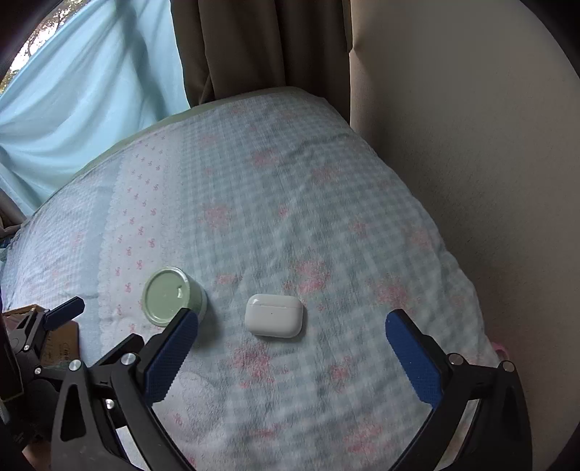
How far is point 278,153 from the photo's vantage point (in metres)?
0.34

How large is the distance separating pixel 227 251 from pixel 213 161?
18.7cm

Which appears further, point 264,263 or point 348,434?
point 264,263

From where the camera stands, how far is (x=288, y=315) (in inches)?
8.31

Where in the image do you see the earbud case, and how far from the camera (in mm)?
(274,315), 212 mm

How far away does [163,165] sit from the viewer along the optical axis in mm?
368

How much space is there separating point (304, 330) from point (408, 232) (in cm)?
17.9

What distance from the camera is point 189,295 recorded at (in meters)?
0.21

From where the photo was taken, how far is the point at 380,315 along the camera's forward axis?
214mm

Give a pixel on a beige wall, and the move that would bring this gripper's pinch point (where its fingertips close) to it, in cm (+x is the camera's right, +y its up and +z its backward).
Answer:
[471, 162], offset (32.1, 18.9, -14.4)

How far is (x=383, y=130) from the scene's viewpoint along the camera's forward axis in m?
0.50

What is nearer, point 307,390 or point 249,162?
point 307,390

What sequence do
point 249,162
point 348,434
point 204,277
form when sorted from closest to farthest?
point 348,434, point 204,277, point 249,162

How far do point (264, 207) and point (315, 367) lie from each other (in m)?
0.21

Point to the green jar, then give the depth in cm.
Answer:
(170, 299), 20.7 cm

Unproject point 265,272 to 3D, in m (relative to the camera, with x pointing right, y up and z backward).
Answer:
(-0.028, -0.027, -0.250)

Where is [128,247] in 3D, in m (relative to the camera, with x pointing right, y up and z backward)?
(-0.256, 0.002, -0.286)

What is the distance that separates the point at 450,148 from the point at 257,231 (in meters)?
0.39

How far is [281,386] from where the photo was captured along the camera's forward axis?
19.1 centimetres

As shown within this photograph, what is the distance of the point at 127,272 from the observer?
0.27 metres
